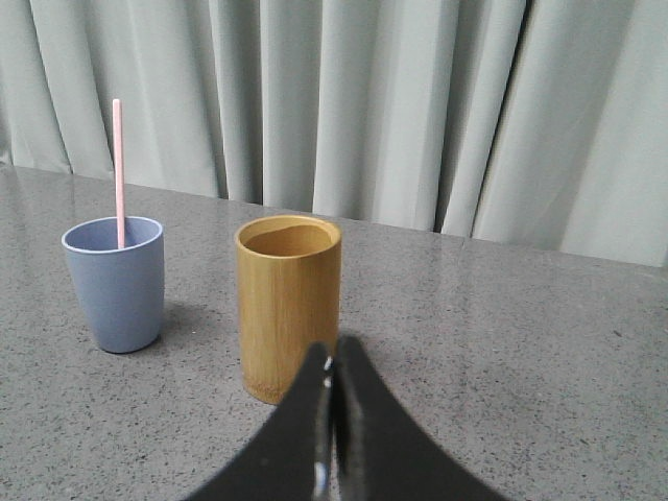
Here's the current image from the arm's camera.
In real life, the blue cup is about 11.9cm long.
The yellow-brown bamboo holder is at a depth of 36.7cm.
